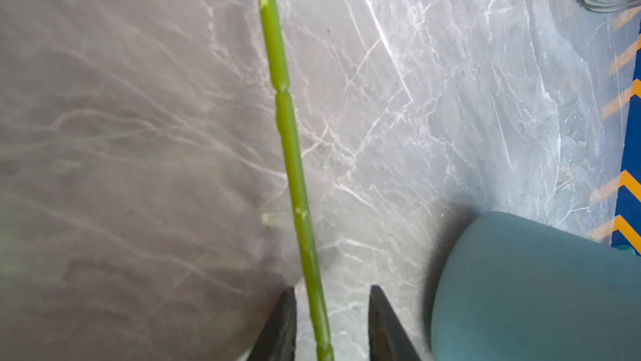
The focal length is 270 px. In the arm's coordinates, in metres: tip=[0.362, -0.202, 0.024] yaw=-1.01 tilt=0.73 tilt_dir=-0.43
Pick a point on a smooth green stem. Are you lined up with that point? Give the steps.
Smooth green stem: at (311, 271)
Where the gripper would land if it went straight down: (322, 296)
Offset right in the image ≈ -0.004 m
Offset up in the image ≈ 0.010 m
Image right, in the arm's axes = (cos(yaw), sin(yaw)) = (cos(-1.01), sin(-1.01)) = (0.532, -0.847)
Image up, in the arm's axes = (-sin(yaw), cos(yaw)) = (0.847, 0.532)
Move = offset right · image right + offset up · image up = -0.004 · (0.532, -0.847) + 0.010 · (0.847, 0.532) = (0.006, 0.009) m
New position = tip + move = (0.362, -0.202) + (0.006, 0.009) = (0.368, -0.193) m
Length of the move = √(0.006² + 0.009²) = 0.011 m
Lined up (within 0.02 m)? 0.011 < 0.02, so yes
